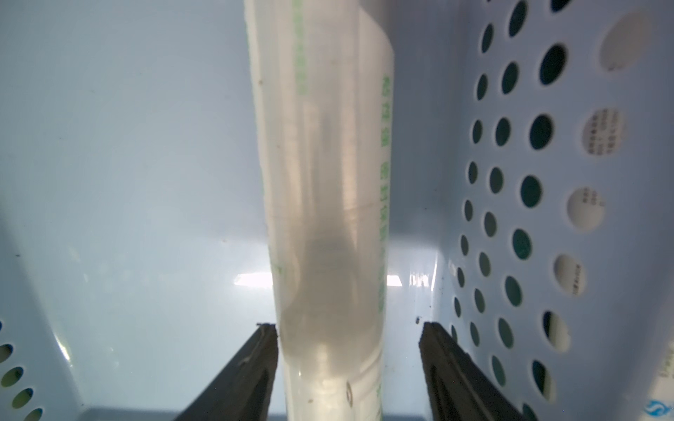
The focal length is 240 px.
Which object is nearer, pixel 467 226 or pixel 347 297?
pixel 347 297

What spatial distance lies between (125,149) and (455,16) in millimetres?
160

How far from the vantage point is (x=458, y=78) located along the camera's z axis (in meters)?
0.104

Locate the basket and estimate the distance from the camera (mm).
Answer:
(146, 146), 114 mm

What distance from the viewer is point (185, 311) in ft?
0.452

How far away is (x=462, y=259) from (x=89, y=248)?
0.193 metres

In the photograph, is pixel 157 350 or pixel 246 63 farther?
pixel 157 350

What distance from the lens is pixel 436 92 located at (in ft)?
0.346

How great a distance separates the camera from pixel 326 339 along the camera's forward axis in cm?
8.5

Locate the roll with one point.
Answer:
(325, 164)

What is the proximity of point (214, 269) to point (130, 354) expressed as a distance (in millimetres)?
81

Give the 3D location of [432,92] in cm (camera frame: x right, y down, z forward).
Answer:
(4.0, -4.7, 10.6)

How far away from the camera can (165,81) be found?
107mm

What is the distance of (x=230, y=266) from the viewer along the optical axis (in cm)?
13.0

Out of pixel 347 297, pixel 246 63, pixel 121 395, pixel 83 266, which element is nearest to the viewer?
pixel 347 297

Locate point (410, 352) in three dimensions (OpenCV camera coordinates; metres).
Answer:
(0.040, 0.082, 0.141)

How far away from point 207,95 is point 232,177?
0.118ft

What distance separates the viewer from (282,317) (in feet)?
0.286

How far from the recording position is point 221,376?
0.217 ft
